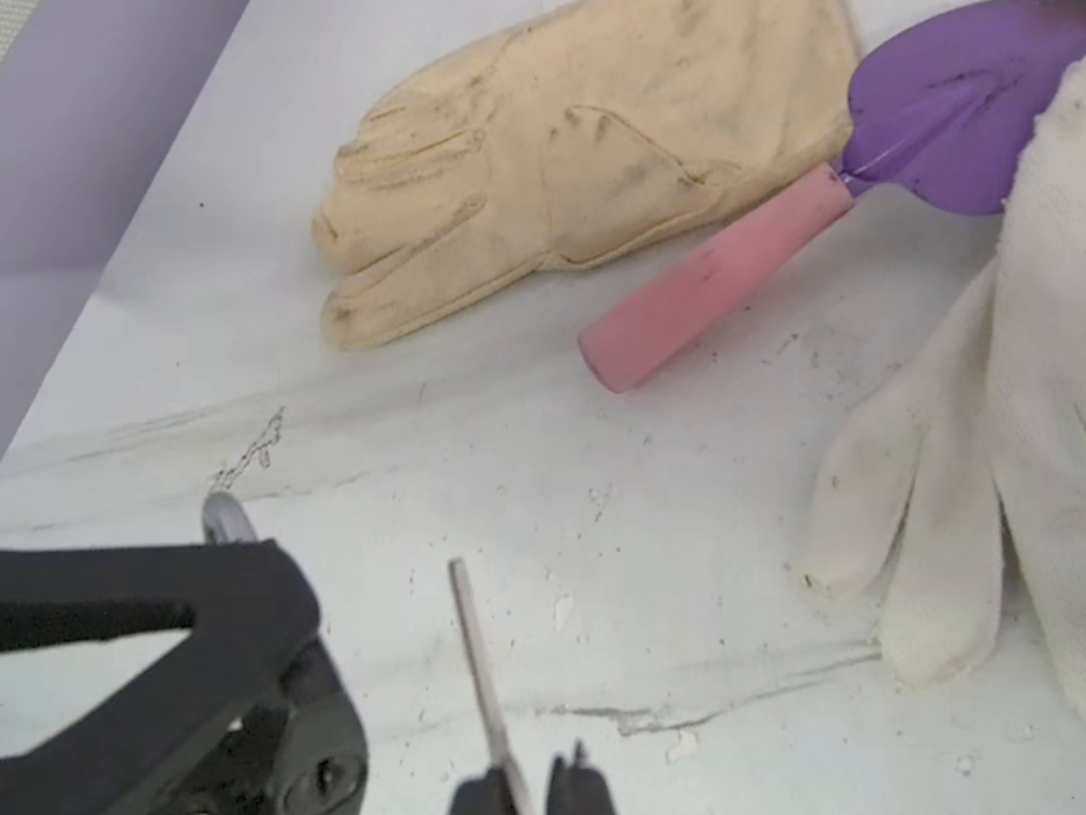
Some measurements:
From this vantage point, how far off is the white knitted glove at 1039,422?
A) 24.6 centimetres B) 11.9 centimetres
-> A) 24.6 centimetres
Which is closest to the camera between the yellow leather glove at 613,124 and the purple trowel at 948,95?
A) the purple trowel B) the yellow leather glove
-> A) the purple trowel
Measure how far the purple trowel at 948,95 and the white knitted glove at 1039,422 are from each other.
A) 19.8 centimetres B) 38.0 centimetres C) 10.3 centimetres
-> C) 10.3 centimetres
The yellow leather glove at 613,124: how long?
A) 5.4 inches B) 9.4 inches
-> B) 9.4 inches
